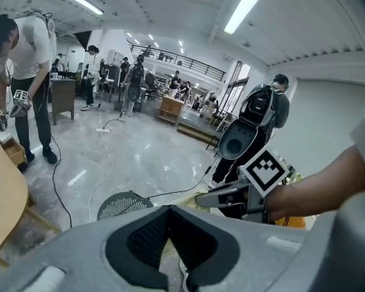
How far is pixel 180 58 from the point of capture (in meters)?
4.021

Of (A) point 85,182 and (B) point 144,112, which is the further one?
(B) point 144,112

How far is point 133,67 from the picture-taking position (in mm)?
2146

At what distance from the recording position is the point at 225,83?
14.257ft

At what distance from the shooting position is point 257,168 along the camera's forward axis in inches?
6.86

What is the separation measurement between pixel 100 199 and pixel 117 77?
13.932ft

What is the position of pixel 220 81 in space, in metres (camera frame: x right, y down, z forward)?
(1.682, -2.830, 4.420)

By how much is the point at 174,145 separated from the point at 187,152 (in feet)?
0.931

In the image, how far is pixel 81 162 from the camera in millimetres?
940

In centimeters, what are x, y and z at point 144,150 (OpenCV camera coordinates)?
(-58.7, 7.2, 165.7)

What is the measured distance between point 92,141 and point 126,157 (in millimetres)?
595

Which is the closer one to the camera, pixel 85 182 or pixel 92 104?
pixel 85 182

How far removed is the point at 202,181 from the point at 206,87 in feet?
14.428

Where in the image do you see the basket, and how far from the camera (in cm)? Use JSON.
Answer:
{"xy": [122, 204], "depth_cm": 65.1}

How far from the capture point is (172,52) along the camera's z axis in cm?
389.6

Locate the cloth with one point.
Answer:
[169, 247]

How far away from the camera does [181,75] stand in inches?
168.82

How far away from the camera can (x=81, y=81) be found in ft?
8.204

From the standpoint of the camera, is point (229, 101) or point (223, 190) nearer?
point (223, 190)
